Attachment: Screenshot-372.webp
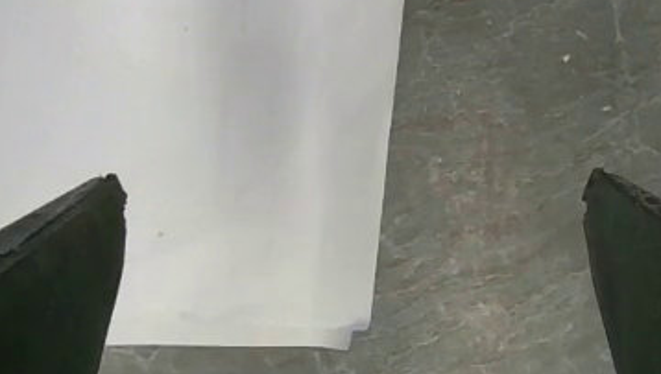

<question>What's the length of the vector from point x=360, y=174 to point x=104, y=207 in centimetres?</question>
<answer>roughly 17.1 cm</answer>
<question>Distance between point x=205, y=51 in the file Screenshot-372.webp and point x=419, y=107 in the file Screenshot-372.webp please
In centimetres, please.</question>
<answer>The distance is about 8.3 cm.</answer>
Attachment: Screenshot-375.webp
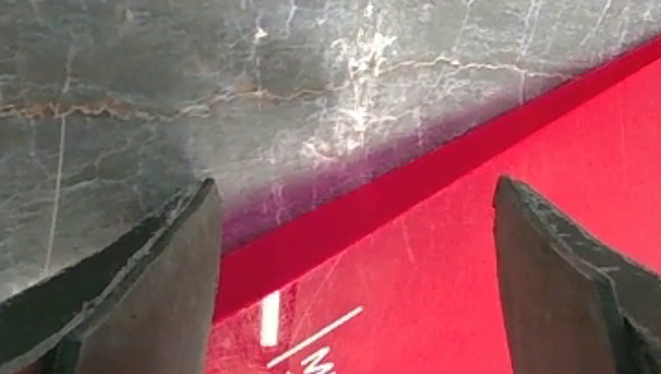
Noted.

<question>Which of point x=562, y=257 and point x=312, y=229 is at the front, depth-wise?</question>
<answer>Point x=562, y=257, it seems.</answer>
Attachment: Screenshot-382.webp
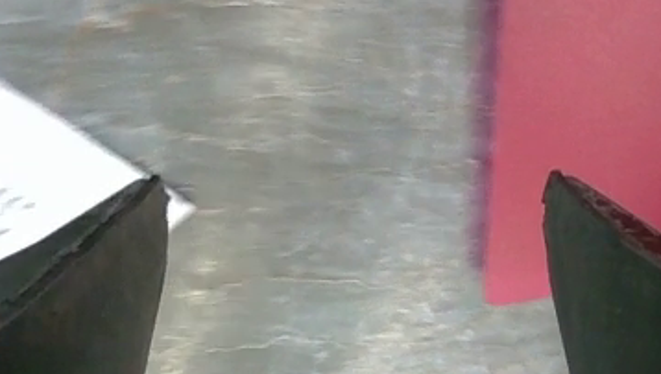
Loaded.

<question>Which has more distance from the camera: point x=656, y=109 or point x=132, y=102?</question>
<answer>Point x=656, y=109 is further.</answer>
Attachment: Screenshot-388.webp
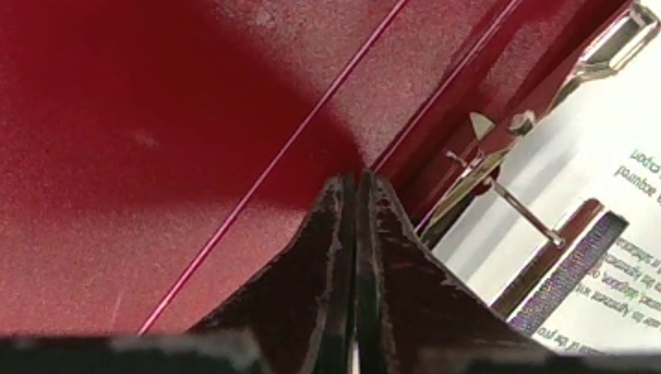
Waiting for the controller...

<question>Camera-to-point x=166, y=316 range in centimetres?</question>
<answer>15.3 cm or so.</answer>
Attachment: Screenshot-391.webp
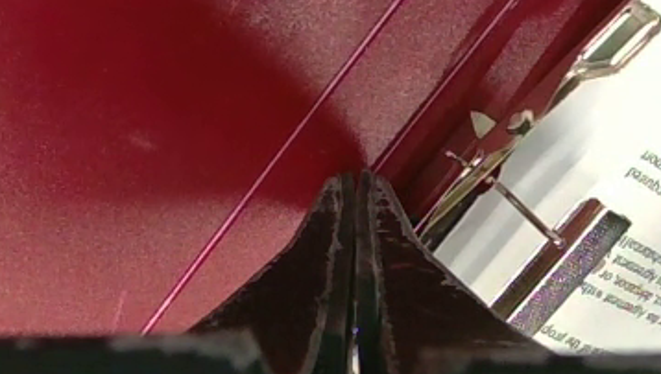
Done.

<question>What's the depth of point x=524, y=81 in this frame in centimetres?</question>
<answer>I'd say 14.9 cm.</answer>
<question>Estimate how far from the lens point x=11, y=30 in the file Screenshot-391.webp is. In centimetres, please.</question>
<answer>Depth: 12.0 cm.</answer>
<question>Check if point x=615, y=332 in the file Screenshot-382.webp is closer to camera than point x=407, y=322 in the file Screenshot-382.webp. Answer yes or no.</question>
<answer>Yes.</answer>
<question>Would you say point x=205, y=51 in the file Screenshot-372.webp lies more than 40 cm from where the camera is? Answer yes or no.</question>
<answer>No.</answer>
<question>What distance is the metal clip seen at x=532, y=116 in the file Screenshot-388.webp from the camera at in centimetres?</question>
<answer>It's roughly 15.1 cm from the lens.</answer>
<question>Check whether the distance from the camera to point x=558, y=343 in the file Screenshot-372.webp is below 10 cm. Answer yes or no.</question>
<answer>No.</answer>
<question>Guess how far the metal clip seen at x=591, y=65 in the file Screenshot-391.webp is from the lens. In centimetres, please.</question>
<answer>Around 14.8 cm.</answer>
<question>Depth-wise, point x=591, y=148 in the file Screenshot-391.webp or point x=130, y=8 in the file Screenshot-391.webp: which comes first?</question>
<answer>Point x=130, y=8 in the file Screenshot-391.webp.</answer>
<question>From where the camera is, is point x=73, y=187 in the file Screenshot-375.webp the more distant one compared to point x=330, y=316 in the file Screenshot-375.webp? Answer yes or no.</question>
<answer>No.</answer>
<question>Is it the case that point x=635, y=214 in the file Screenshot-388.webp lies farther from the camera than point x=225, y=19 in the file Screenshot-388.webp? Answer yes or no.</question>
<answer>Yes.</answer>
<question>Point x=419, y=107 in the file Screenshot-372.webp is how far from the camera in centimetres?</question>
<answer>The camera is 30.4 cm from point x=419, y=107 in the file Screenshot-372.webp.</answer>
